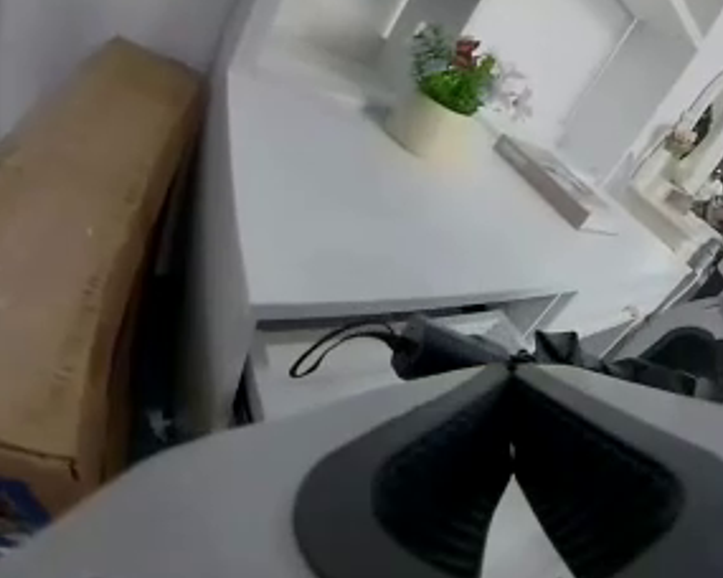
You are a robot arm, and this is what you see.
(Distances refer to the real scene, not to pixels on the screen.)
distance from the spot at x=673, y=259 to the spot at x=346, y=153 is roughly 85.3 centimetres
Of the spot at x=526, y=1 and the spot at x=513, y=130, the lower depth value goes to the spot at x=526, y=1.
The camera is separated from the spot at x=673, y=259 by 74.7 centimetres.
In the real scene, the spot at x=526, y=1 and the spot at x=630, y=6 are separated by 38.7 centimetres, point to point.
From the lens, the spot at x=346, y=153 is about 43.1 centimetres away.
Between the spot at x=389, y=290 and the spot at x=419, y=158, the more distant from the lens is the spot at x=419, y=158.
